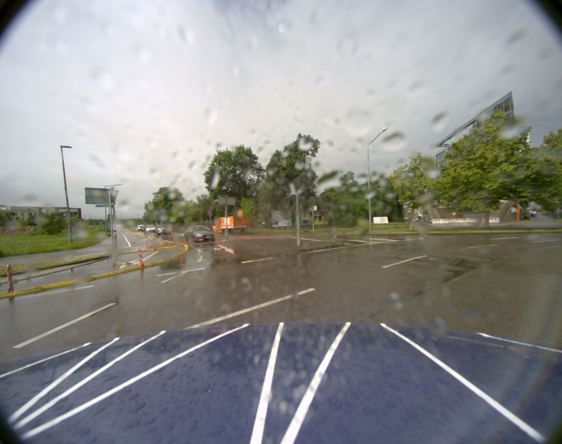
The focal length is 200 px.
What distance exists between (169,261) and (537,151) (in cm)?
3306

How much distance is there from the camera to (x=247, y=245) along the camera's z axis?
14.5 metres

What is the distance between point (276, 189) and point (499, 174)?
26.0 meters

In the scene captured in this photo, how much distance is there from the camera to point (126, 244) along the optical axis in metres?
18.9

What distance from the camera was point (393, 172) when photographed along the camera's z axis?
78.6 feet

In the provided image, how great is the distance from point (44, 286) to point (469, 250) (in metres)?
17.1

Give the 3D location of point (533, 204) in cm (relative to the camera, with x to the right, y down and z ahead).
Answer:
(2706, -213, 2126)

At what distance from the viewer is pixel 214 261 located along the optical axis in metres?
9.11

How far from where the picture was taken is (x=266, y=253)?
10.8 m

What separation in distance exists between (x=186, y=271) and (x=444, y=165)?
32.6m

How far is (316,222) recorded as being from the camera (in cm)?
3653

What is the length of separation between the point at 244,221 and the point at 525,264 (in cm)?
2478

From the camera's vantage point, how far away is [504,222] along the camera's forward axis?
136 ft

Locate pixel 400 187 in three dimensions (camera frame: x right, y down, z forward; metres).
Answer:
(12.24, -3.81, 20.47)

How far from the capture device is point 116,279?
6872 millimetres

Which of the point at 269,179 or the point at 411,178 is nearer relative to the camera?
the point at 411,178

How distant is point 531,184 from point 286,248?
25.7 m

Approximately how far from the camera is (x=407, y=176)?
22126mm

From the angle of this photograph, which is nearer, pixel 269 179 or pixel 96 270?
pixel 96 270

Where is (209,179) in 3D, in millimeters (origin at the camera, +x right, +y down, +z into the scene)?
(-18068, -10972, 48976)

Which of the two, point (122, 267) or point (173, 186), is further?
point (173, 186)

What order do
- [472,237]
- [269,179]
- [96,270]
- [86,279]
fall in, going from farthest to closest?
1. [269,179]
2. [472,237]
3. [96,270]
4. [86,279]

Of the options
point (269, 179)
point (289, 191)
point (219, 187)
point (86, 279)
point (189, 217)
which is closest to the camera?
point (86, 279)
